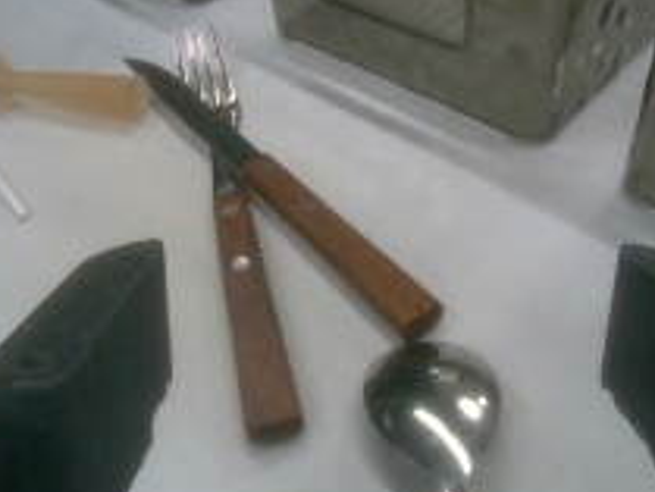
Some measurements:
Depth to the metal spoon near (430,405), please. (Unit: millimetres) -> It's roughly 184 millimetres from the lens.
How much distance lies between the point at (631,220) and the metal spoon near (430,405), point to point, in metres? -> They're about 0.105 metres apart.
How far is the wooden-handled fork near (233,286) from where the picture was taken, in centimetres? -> Estimated at 21.9 centimetres.
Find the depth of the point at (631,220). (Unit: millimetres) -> Estimated at 233 millimetres.
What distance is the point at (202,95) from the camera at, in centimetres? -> Around 30.3 centimetres.
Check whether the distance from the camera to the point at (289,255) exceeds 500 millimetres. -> Nope
